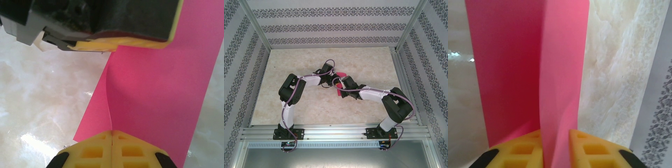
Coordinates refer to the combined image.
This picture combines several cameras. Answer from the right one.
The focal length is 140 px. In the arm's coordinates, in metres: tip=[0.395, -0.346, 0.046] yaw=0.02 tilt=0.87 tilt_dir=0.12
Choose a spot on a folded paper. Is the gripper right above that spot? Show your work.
Folded paper: at (560, 70)
Spot straight below the gripper: (535, 121)
Offset right in the image ≈ 0.029 m
Offset up in the image ≈ 0.035 m
Image right, in the arm's axes = (cos(yaw), sin(yaw)) = (cos(0.02), sin(0.02)) = (1.000, 0.020)
Image up, in the arm's axes = (-sin(yaw), cos(yaw)) = (-0.020, 1.000)
Move = offset right · image right + offset up · image up = 0.029 · (1.000, 0.020) + 0.035 · (-0.020, 1.000) = (0.028, 0.036) m
Goal = tip + move = (0.395, -0.346) + (0.028, 0.036) = (0.423, -0.310) m
Length of the move = √(0.028² + 0.036²) = 0.046 m
Lined up (within 0.02 m)? 0.046 ≥ 0.02, so no
